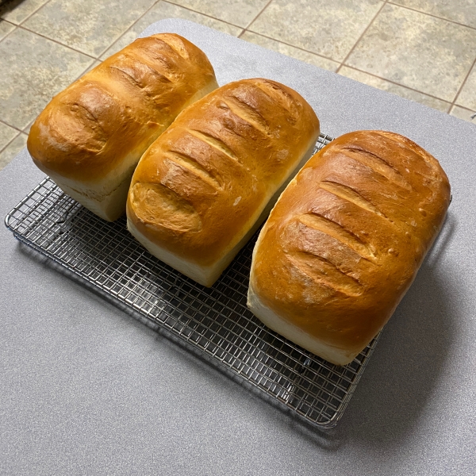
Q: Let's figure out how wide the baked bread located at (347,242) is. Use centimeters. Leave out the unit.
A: 12.7
